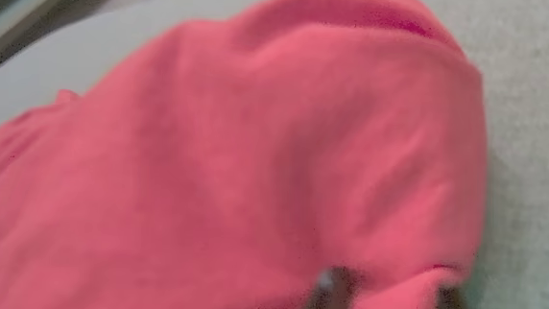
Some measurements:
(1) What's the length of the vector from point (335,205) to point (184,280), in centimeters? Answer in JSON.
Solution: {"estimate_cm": 3.5}
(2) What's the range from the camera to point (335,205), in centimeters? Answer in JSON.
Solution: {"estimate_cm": 9.6}
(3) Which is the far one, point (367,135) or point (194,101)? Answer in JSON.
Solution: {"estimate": "point (194,101)"}
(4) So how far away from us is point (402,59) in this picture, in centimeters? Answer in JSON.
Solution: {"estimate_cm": 9.6}
